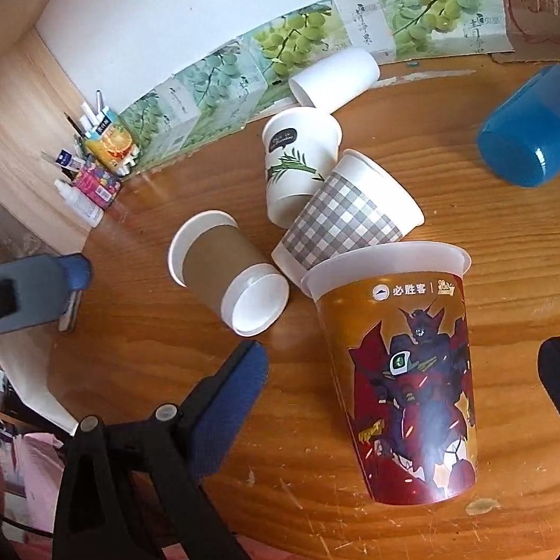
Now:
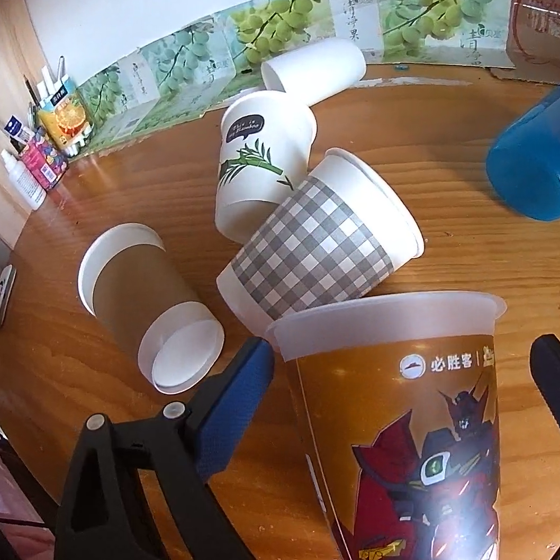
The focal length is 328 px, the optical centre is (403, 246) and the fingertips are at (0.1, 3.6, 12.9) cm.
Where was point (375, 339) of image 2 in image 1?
[359, 277]
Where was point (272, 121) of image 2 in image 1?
[303, 132]
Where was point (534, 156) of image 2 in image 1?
[514, 134]
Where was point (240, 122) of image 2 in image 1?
[278, 135]
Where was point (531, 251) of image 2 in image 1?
[524, 214]
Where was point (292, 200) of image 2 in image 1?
[320, 191]
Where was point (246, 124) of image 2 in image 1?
[283, 137]
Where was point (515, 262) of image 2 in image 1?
[511, 224]
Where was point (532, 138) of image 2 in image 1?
[514, 119]
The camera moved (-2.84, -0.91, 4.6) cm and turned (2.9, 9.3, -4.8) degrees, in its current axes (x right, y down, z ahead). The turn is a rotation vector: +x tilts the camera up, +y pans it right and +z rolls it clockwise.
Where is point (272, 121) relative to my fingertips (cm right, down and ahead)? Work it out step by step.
In image 1: (303, 132)
Lens distortion: too large to triangulate
Estimated depth ≈ 18.1 cm
Right of the camera ≈ -8.1 cm
Down from the camera ≈ -7.8 cm
From the fingertips = (right, down, depth) − fingertips = (-8.1, -7.8, 18.1) − (0.1, 3.6, 12.9) = (-8.2, -11.4, 5.2) cm
Between the fingers? no
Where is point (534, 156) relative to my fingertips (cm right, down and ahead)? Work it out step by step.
In image 1: (514, 134)
Lens distortion: large, but it mostly cancels out here
Corrected for the turn = (514, 134) rotated by (-2.9, -9.3, 4.8) degrees = (464, 163)
Parallax in x = 464 − 534 = -70 px
Pixels from centre = 464 − 403 = 61 px
Depth = (focal length × move right − pixels from centre × move ahead) / parallax = (328 × (-2.84) − 61 × 4.6) / (-70) = (-931.52 − 280.6) / (-70) = -1212.12 / (-70) = 17.3 cm
Right of the camera ≈ 7.5 cm
Down from the camera ≈ -5.2 cm
From the fingertips = (right, down, depth) − fingertips = (7.5, -5.2, 17.3) − (0.1, 3.6, 12.9) = (7.4, -8.8, 4.4) cm
Between the fingers? no
